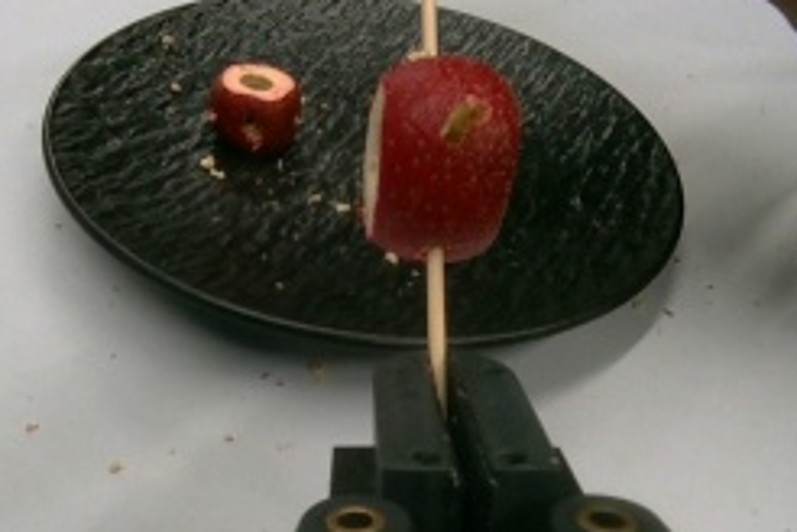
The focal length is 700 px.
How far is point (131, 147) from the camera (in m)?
0.221
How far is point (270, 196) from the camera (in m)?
0.222
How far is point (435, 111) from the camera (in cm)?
8.7
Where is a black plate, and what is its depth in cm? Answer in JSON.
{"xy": [251, 238], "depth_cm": 20.4}
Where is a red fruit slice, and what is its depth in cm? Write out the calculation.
Pixel: (442, 157)
Endpoints: (429, 251), (453, 58)
Size in the image = √((453 − 429)² + (251 − 58)²) = 194 px
Real size ≈ 2.6 cm
Distance = focal length × real size ÷ size in the image = 700 × 2.6 ÷ 194 = 9.4 cm
